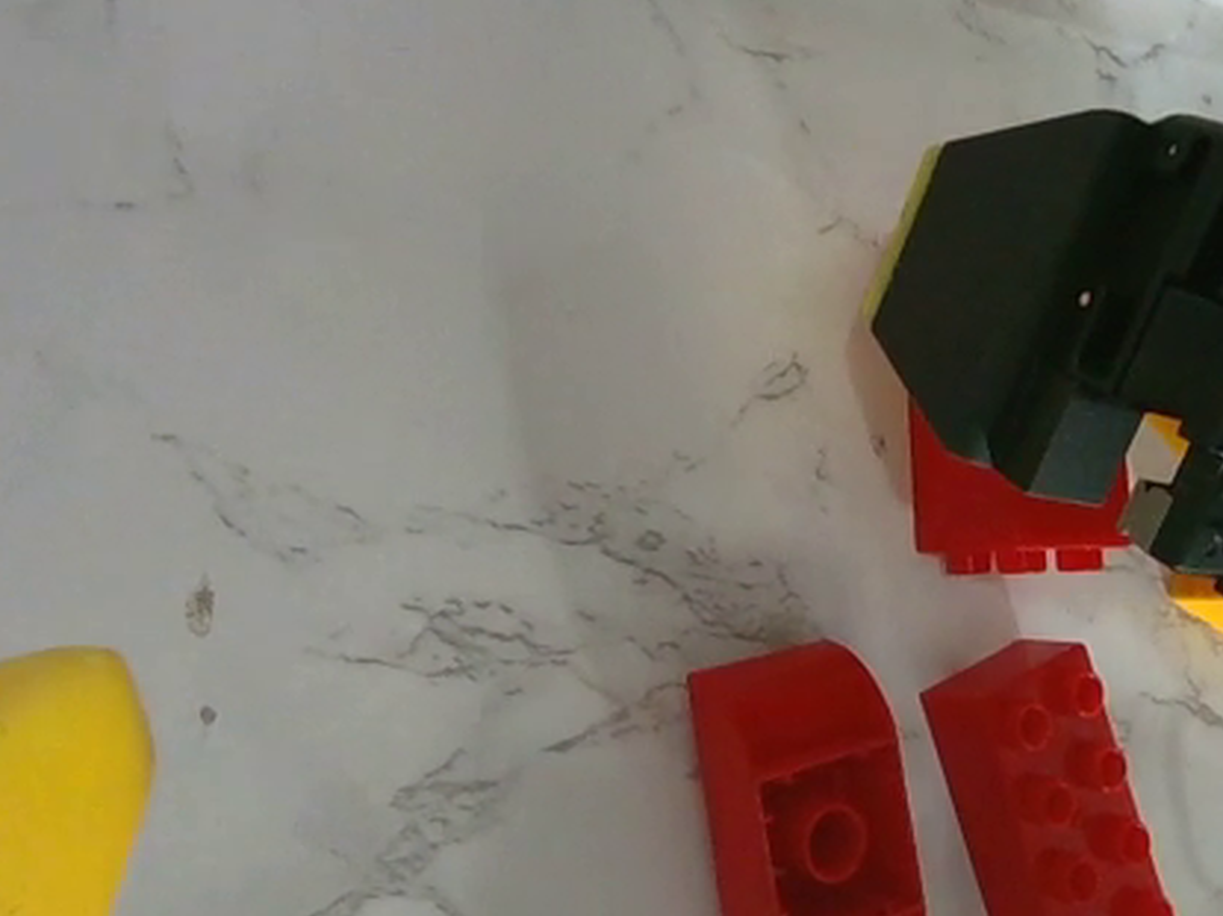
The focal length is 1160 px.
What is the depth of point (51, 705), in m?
0.08
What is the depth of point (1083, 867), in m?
0.23
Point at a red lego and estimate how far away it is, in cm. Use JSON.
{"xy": [797, 743], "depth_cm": 20.1}
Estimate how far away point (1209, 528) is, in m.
0.16
